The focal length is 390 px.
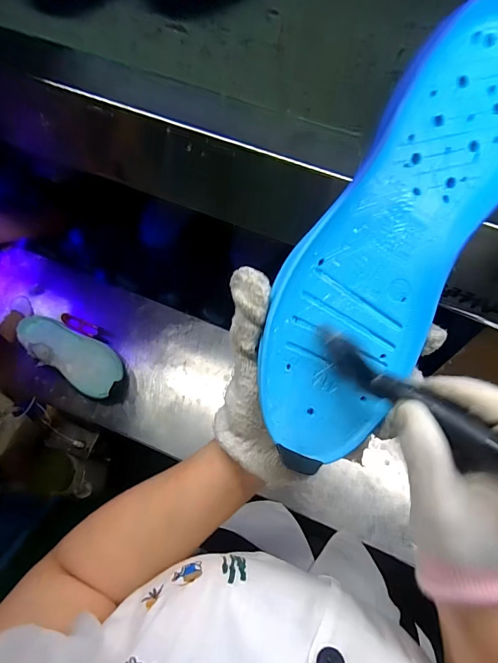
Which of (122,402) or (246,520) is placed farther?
(122,402)

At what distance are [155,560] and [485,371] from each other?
0.526 meters

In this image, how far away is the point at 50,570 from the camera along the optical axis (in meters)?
0.287

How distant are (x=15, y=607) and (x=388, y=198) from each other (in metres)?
0.361

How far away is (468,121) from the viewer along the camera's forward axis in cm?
24.0

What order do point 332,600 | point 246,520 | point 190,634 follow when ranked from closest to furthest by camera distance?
point 190,634, point 332,600, point 246,520

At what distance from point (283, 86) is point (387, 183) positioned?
0.149 m

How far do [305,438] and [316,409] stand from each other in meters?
0.020

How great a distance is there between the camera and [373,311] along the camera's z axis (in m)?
0.252

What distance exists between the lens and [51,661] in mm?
162

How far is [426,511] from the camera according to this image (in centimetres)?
17.6

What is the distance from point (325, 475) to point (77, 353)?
0.459m

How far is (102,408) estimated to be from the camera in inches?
26.25

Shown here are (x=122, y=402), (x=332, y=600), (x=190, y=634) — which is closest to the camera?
(x=190, y=634)

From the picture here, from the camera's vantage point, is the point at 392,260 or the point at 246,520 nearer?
the point at 392,260

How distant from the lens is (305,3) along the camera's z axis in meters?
0.372

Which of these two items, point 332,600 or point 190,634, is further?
point 332,600

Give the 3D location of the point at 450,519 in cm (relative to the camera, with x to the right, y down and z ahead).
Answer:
(9.6, 9.0, 17.0)

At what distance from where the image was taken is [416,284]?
24.7 cm

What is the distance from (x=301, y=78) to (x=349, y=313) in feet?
0.676

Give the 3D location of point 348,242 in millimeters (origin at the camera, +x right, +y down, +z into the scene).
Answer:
(62, -52, 246)

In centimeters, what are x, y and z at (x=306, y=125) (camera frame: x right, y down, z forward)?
(4.5, -15.0, 31.5)

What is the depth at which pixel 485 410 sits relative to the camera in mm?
172
